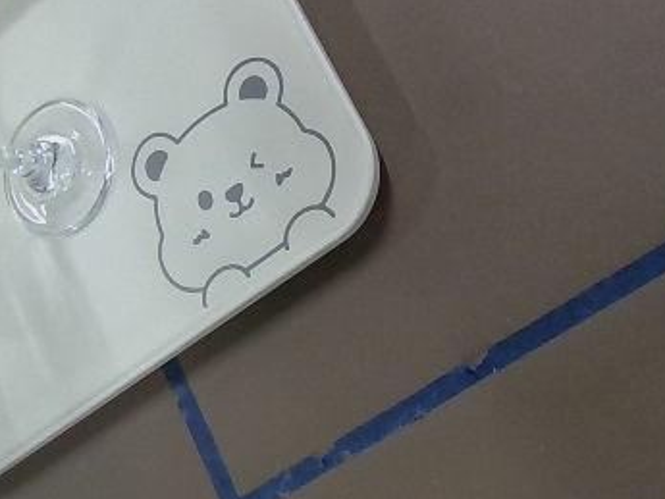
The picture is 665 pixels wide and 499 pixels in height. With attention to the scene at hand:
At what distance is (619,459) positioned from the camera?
32.2cm

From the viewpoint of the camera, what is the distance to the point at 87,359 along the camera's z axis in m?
0.447

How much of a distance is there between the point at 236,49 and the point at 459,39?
0.111m

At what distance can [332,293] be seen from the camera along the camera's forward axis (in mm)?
387

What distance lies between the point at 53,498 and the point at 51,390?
0.052 metres

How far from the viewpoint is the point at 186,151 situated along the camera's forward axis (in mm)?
430

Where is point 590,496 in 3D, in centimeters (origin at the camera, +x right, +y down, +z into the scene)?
(9.6, 9.2, 32.6)

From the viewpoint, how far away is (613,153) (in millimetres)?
333

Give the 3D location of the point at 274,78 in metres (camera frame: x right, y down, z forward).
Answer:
(-0.026, -0.078, 0.409)

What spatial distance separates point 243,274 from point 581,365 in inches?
6.19

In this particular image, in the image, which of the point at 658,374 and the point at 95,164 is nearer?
the point at 658,374

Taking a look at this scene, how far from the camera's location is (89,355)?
0.447m

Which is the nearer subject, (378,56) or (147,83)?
(378,56)

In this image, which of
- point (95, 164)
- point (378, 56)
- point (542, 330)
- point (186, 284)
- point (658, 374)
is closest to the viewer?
point (658, 374)

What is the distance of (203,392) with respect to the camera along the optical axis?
1.361 ft

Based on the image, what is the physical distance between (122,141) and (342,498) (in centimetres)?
20.3

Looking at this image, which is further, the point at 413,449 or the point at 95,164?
the point at 95,164

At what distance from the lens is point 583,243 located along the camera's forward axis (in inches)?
13.20

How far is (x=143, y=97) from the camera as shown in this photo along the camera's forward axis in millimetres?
445

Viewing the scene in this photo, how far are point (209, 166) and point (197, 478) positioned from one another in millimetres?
143

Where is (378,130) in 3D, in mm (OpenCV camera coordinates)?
(20, -51, 383)

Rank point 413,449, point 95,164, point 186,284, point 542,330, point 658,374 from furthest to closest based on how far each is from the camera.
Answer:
point 95,164, point 186,284, point 413,449, point 542,330, point 658,374

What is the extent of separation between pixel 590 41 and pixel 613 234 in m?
0.077
